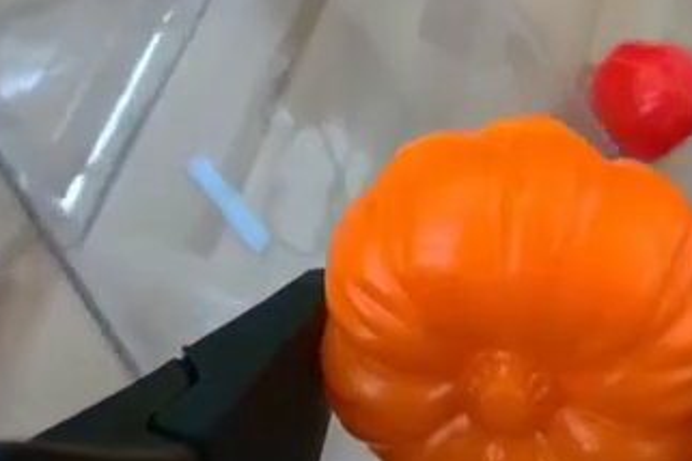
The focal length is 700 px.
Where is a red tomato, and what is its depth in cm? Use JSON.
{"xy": [652, 78], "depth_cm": 32.3}
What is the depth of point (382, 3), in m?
0.329
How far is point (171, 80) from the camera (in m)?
0.278
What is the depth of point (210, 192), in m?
0.271
